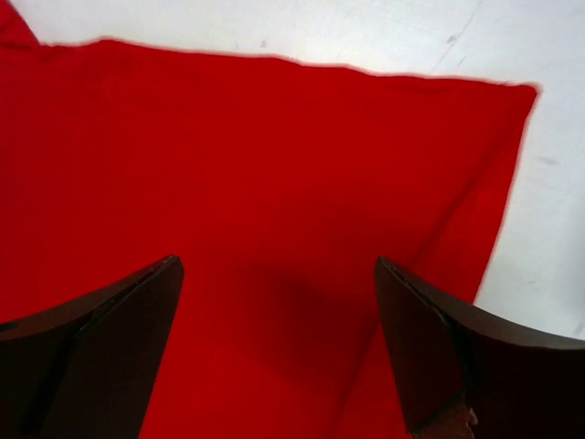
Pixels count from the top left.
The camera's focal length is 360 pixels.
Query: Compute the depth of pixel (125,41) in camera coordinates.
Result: 10.4 in
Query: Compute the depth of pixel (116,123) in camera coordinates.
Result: 10.5 in
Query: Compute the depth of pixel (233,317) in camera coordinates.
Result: 10.6 in
